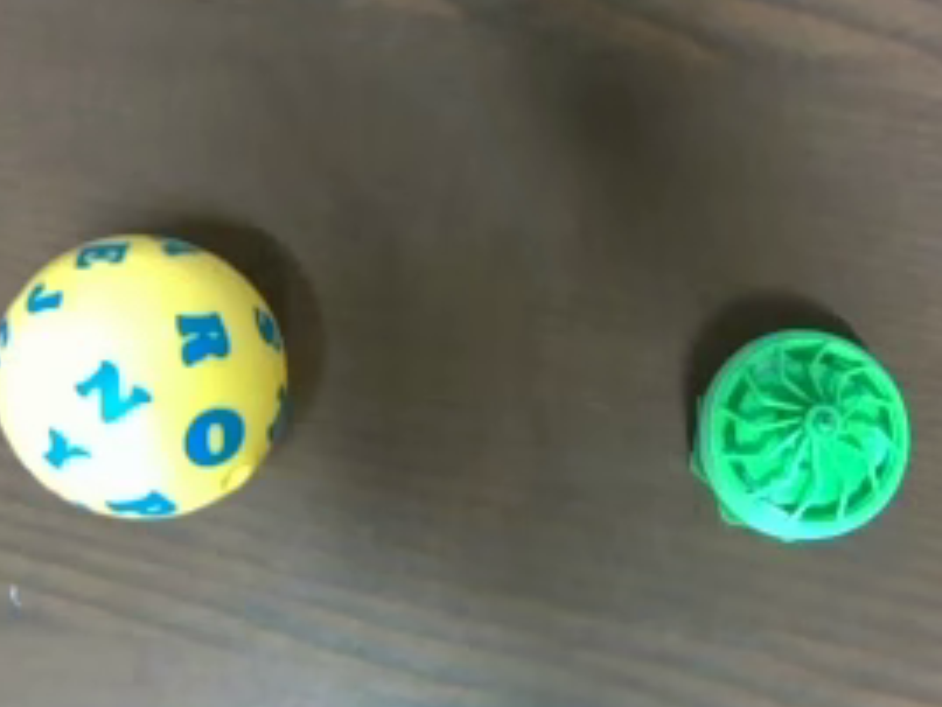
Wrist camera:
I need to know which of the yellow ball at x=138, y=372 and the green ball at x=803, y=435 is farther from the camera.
The green ball
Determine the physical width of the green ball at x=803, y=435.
Approx. 5.2 cm
